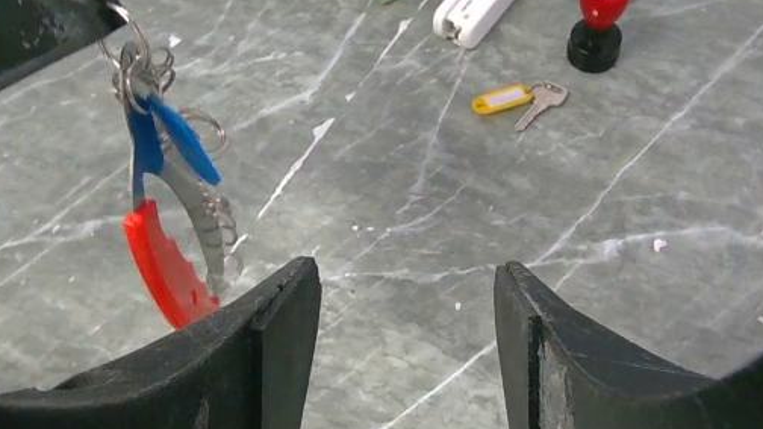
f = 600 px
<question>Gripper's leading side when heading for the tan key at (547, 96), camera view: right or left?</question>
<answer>right</answer>
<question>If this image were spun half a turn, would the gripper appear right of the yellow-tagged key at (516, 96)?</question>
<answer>yes</answer>
